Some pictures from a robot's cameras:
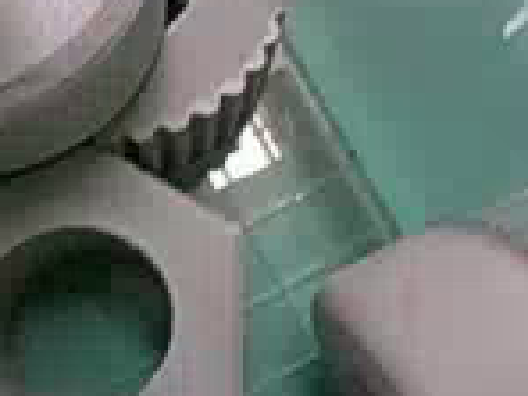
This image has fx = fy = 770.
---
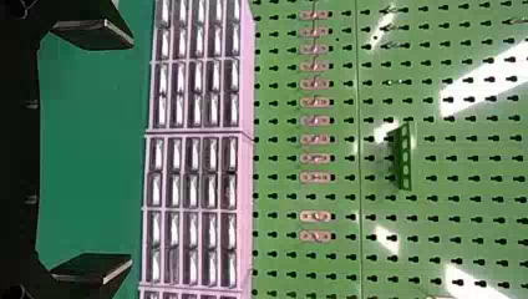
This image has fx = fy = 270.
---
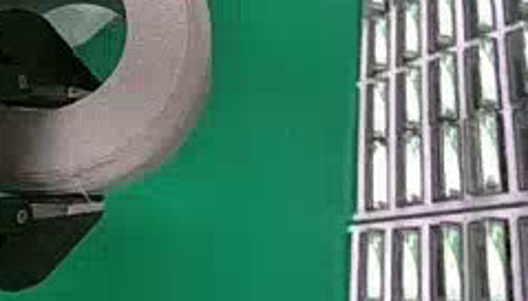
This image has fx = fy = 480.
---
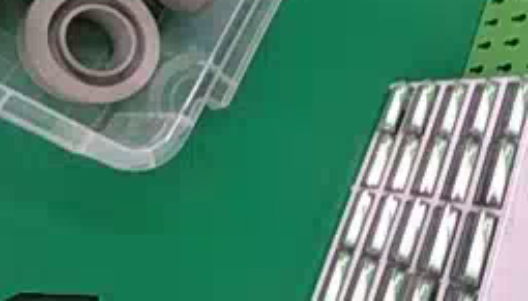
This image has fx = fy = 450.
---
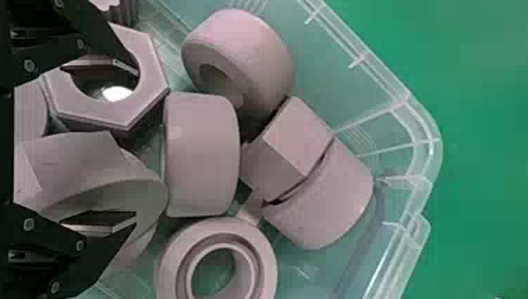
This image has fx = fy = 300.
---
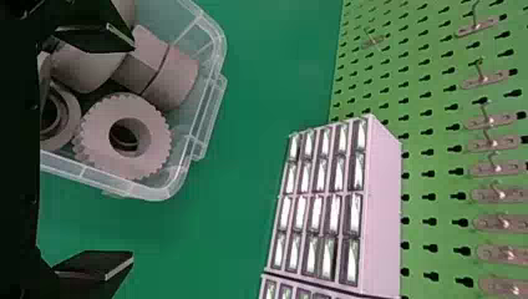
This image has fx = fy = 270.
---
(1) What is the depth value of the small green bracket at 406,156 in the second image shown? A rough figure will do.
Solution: Maybe 65 cm.
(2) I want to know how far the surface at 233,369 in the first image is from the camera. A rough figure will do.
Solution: About 21 cm from the camera.
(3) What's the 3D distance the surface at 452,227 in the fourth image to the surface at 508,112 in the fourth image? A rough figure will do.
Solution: The distance is about 14 cm.
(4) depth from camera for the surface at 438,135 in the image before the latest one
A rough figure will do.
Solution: Approximately 24 cm.
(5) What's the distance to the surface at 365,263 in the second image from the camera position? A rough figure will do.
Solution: 67 cm, roughly.
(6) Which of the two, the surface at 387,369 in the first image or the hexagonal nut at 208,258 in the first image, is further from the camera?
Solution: The hexagonal nut at 208,258 in the first image, I'd say.
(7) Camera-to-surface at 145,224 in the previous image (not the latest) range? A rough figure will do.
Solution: About 21 cm.
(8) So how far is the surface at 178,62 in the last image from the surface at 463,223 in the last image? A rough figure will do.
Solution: Around 57 cm, point to point.
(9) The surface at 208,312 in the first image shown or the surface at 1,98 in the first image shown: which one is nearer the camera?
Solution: the surface at 1,98 in the first image shown
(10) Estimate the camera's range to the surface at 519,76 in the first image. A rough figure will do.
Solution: Approximately 16 cm.
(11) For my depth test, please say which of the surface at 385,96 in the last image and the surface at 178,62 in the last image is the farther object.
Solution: The surface at 385,96 in the last image is the farther one.
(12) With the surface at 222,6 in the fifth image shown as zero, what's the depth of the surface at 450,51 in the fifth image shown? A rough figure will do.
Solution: That's about 22 cm.
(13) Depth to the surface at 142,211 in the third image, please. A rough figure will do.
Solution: About 37 cm.
